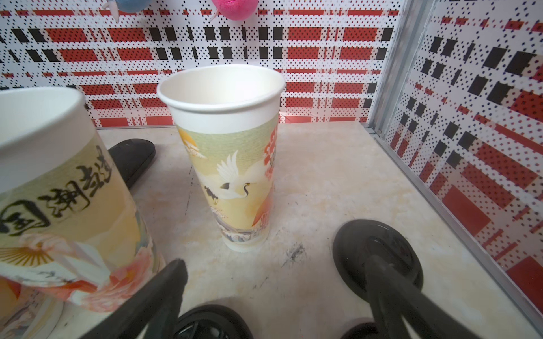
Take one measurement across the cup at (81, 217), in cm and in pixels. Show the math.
Actual span ~ 14.6 cm
Edge pixels: (81, 94), (81, 306)
Span in pixels = 306 - 94 = 212 px
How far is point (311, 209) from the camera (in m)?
0.27
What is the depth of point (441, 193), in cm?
33.9
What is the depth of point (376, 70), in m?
0.45
